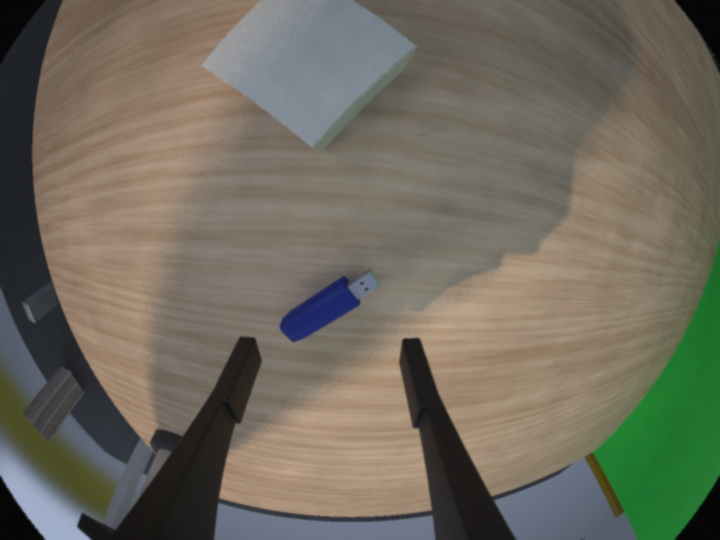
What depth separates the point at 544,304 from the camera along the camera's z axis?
13.3 cm

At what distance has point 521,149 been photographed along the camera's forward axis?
97 mm

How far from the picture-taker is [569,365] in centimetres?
16.3

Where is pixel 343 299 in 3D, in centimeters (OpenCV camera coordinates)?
(-0.7, 1.3, 11.0)

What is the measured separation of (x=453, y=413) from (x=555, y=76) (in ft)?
0.767

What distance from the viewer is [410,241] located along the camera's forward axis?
4.49 inches

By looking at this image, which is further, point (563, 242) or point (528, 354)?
point (528, 354)

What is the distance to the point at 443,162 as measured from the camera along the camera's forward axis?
10.0 centimetres

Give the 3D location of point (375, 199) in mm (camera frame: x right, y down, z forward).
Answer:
(7, -30, 106)

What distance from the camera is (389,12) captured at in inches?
2.78

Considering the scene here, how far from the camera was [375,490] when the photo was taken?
24.3cm

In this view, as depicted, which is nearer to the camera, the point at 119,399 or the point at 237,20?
the point at 237,20

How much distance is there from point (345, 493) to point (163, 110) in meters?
0.410

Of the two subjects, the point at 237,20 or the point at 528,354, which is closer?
the point at 237,20

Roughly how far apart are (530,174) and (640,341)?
11.97 inches

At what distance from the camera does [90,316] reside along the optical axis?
127 millimetres

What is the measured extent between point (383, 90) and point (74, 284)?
256mm

